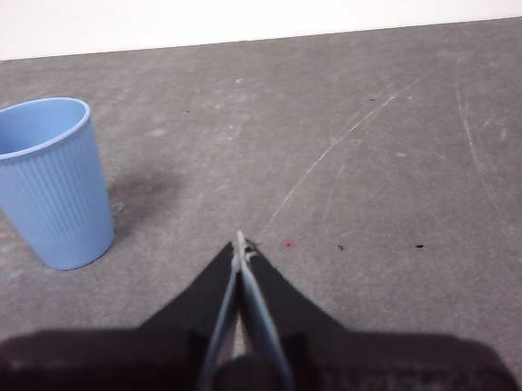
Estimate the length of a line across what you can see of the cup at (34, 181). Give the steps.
Actual size ≈ 12.5 cm
Edge pixels: (18, 104), (52, 267)
Size in the image = sqrt((52 - 18)^2 + (267 - 104)^2) = 167 px
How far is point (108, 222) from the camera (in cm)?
31.8
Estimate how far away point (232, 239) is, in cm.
31.1
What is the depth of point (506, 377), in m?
0.054
